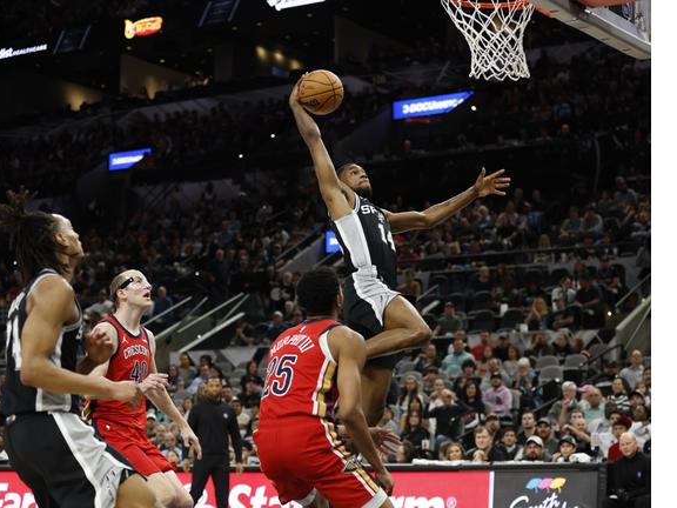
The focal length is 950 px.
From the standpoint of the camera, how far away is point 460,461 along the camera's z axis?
10.2 meters

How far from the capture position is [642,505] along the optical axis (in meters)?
9.20

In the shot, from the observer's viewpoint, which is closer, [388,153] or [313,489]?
[313,489]

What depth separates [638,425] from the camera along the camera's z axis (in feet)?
35.6

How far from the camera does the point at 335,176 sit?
6302mm

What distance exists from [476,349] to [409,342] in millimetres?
9203

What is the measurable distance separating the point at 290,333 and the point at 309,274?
34 cm

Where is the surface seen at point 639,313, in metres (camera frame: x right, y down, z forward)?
(4.73, 0.93, 15.14)

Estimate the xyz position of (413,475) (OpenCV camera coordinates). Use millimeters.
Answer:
(763, 2270, 9769)

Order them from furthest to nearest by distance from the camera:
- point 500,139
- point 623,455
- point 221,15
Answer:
point 221,15 > point 500,139 > point 623,455

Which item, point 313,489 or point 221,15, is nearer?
point 313,489

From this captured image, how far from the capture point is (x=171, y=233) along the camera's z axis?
2496cm

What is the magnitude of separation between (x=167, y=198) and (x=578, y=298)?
15156 mm

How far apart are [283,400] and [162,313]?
45.7ft

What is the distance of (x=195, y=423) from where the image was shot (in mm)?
10643

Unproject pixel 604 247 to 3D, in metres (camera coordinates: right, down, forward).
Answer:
(4.63, -0.11, 16.76)

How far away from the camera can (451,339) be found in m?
15.6

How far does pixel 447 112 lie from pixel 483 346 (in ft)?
36.3

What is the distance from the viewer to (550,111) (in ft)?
74.0

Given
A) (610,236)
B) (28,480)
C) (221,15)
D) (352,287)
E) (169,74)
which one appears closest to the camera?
(28,480)

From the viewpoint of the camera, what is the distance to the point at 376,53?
28075 millimetres

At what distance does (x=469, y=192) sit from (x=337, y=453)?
271 centimetres

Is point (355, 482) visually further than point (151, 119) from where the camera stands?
No
